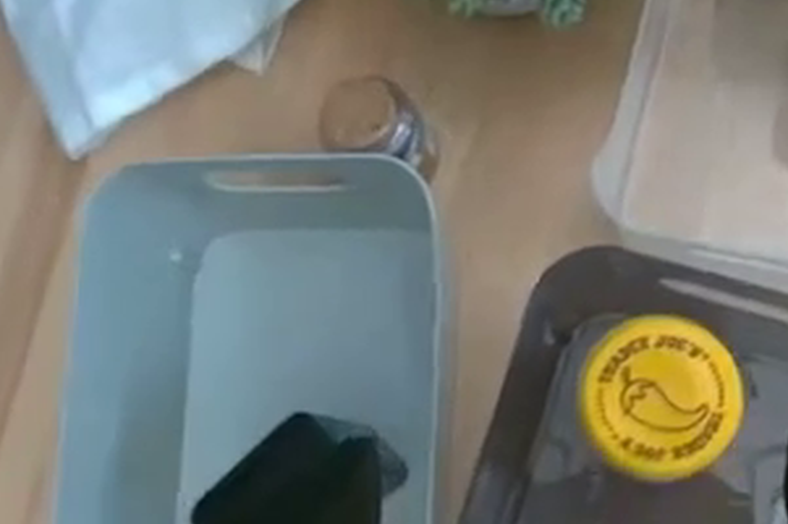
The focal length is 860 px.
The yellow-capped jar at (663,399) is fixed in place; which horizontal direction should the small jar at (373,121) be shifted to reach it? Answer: right
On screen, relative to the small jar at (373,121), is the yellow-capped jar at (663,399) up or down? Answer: down
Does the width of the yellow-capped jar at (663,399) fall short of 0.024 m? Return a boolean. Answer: false
